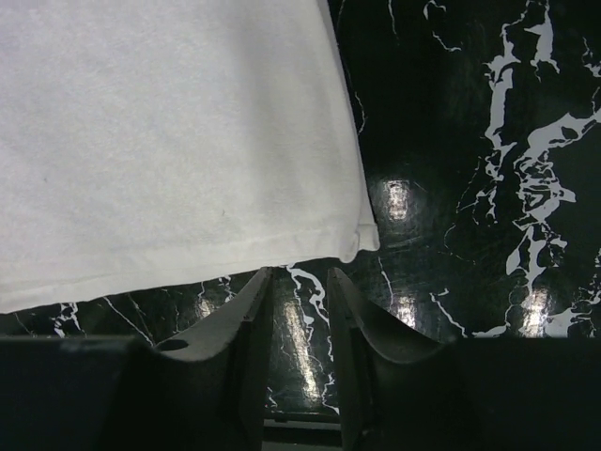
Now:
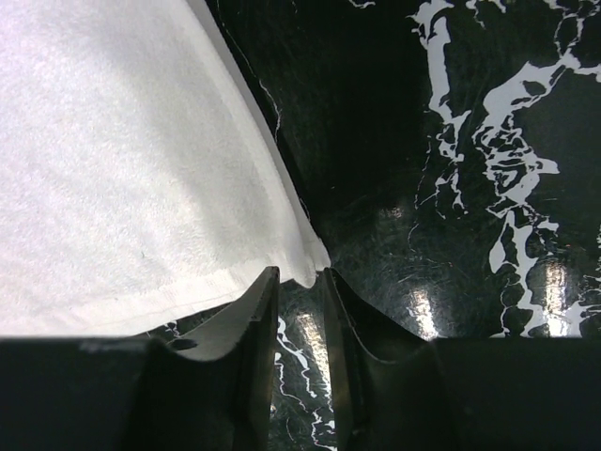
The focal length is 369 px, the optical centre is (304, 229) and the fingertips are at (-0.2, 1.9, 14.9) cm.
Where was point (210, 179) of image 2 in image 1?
[299, 156]
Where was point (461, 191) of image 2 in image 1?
[495, 204]
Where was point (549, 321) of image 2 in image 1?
[545, 322]
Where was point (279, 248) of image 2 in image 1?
[339, 223]
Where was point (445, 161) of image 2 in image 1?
[488, 178]
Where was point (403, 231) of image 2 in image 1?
[441, 229]
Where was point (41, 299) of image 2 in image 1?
[122, 239]
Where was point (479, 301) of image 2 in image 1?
[491, 296]
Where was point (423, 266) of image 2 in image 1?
[451, 260]
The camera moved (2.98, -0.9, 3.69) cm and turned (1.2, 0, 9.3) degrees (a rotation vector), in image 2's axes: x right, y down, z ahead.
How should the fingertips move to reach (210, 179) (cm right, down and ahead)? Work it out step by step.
In image 1: (299, 156)
Lens distortion: small
Without the rotation = (299, 156) rotated by (-1.2, 0, -9.3) degrees = (288, 166)
Parallax in x = 288 - 210 = 78 px
Pixels from centre = 288 - 304 = -16 px
Depth = (focal length * move right - pixels from centre * move ahead) / parallax = (369 * 2.98 - (-16) * 3.69) / 78 = (1099.62 - (-59.04)) / 78 = 1158.66 / 78 = 14.9 cm
Right of the camera = (x - centre x) * depth / focal length = (210 - 304) * 14.9 / 369 = -3.8 cm
Down from the camera = (y - centre y) * depth / focal length = (179 - 229) * 14.9 / 369 = -2.0 cm
From the fingertips = (right, down, depth) - fingertips = (-3.8, -2.0, 14.9) - (-0.2, 1.9, 14.9) = (-3.6, -3.9, 0.0) cm
Between the fingers? no
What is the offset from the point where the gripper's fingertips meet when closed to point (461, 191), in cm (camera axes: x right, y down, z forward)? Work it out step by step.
In image 1: (495, 204)
Lens distortion: small
Without the rotation = (495, 204) rotated by (-1.2, 0, -9.3) degrees = (489, 181)
Parallax in x = 489 - 461 = 28 px
Pixels from centre = 489 - 304 = 185 px
Depth = (focal length * move right - pixels from centre * move ahead) / parallax = (369 * 2.98 - 185 * 3.69) / 28 = (1099.62 - 682.65) / 28 = 416.97 / 28 = 14.9 cm
Right of the camera = (x - centre x) * depth / focal length = (461 - 304) * 14.9 / 369 = 6.3 cm
Down from the camera = (y - centre y) * depth / focal length = (191 - 229) * 14.9 / 369 = -1.5 cm
From the fingertips = (right, down, depth) - fingertips = (6.3, -1.5, 14.9) - (-0.2, 1.9, 14.9) = (6.5, -3.4, 0.0) cm
Between the fingers? no
